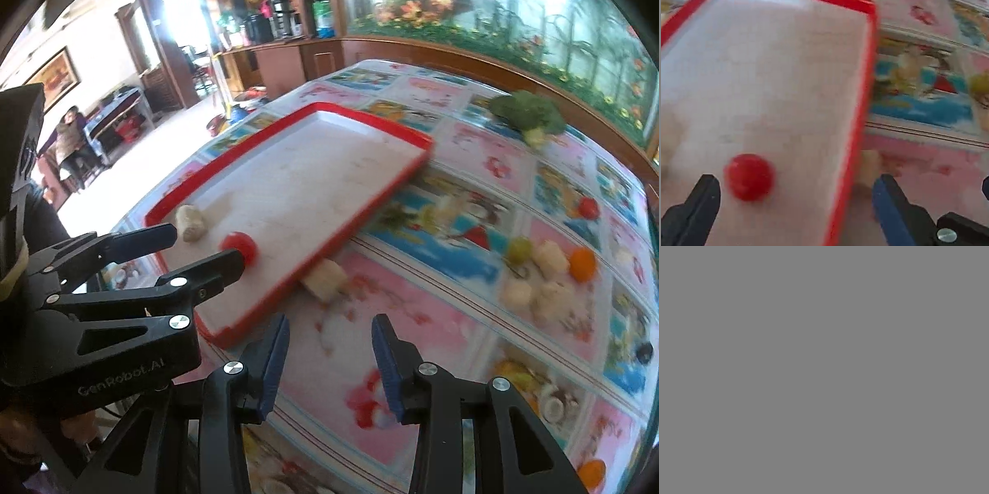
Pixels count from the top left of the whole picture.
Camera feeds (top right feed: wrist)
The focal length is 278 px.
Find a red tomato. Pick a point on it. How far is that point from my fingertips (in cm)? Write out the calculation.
Where the fingertips would meet: pixel (794, 178), depth: about 13.1 cm
Red tomato: pixel (751, 177), depth: about 16.1 cm
Forward = object depth - fingertip depth = 16.1 - 13.1 = 3.0 cm
Right of the fingertips: about -2.6 cm
Down from the fingertips: about 0.8 cm
Distance = sqrt(forward^2 + right^2 + down^2) = sqrt(3.0^2 + (-2.6)^2 + 0.8^2) = 4.0 cm
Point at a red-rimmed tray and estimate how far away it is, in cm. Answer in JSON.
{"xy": [843, 192], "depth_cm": 15.8}
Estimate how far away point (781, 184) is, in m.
0.185
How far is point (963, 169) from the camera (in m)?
0.201
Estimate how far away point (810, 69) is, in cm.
25.4
